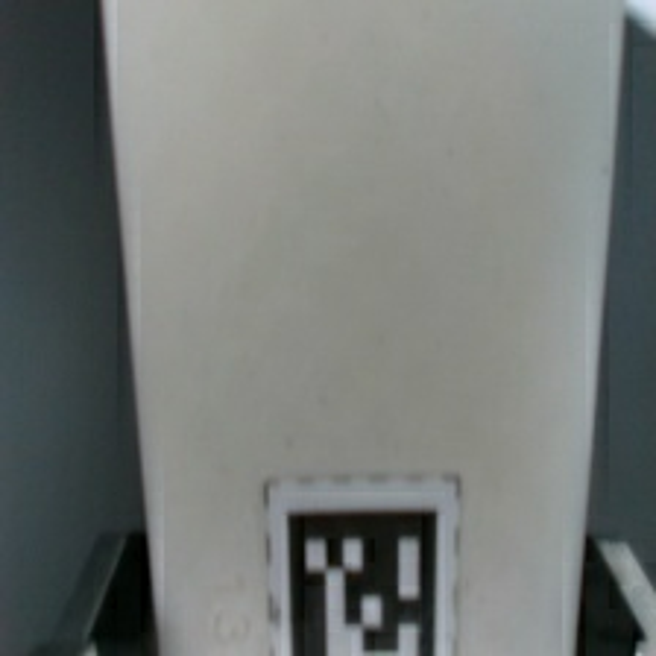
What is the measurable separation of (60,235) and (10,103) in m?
0.02

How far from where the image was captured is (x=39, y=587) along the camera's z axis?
0.519 feet

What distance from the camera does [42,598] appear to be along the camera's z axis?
0.16m

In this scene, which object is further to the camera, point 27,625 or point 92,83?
point 27,625

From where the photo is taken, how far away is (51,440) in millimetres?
148

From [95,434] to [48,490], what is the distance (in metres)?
0.02

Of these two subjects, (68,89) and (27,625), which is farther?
(27,625)

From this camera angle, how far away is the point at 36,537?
155 millimetres

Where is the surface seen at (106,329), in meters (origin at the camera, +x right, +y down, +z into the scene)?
(-0.069, 0.001, 0.142)

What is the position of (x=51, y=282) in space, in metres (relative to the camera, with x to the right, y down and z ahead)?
(-0.084, -0.007, 0.139)

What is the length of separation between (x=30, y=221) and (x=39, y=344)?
0.02m

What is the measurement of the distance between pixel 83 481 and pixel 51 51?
75mm

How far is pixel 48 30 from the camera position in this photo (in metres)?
0.13

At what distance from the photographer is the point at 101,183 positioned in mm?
134

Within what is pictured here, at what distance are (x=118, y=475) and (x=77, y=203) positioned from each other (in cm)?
5.0

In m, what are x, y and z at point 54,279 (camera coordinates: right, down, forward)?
(-0.083, -0.007, 0.139)

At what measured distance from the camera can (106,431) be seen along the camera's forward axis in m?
0.15

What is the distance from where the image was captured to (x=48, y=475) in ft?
0.49

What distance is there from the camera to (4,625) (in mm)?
161
